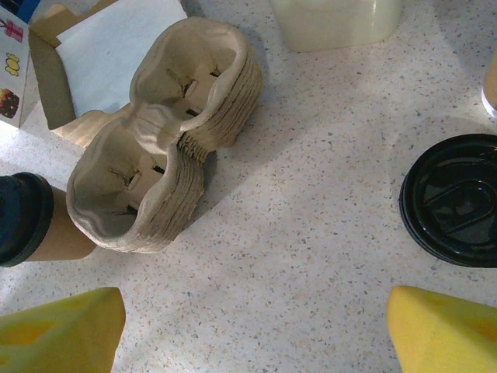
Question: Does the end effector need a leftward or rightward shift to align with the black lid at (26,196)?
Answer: left

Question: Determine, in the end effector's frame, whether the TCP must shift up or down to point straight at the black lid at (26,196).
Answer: down

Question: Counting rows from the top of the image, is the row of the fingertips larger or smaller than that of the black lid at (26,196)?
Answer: larger

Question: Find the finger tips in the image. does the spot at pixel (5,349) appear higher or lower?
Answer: lower

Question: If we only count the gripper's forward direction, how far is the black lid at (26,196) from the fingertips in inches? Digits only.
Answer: 6.5

